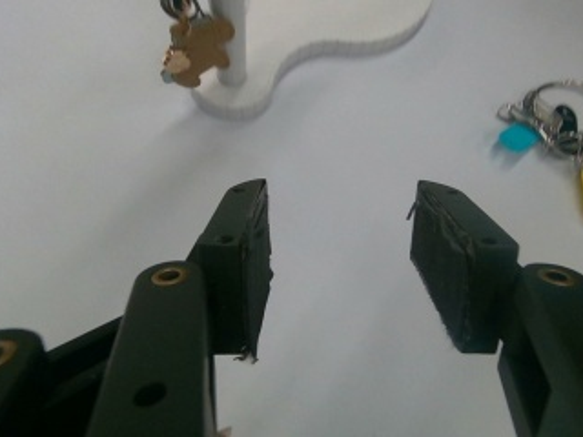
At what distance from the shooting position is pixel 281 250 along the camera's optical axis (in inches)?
10.08

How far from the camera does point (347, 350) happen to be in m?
0.242

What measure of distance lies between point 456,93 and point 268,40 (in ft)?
0.500

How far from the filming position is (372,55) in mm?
310

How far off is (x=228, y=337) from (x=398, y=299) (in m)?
0.192

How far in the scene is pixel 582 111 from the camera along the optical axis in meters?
0.316

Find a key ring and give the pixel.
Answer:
[563,124]

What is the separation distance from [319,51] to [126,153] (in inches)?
6.25

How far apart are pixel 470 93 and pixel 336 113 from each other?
11.6 cm

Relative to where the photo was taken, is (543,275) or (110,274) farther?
(110,274)

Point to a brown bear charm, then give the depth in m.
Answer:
(195, 44), 0.221 m

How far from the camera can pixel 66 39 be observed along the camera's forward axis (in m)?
0.286

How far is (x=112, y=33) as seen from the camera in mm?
291

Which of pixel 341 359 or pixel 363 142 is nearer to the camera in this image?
pixel 341 359

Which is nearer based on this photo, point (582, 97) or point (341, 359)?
point (341, 359)

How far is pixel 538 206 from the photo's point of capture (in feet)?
0.938

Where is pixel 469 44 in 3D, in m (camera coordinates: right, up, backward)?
(0.151, 0.147, -0.324)

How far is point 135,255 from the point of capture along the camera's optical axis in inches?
9.67

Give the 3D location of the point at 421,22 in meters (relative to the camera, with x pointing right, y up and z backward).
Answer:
(0.109, 0.164, -0.323)
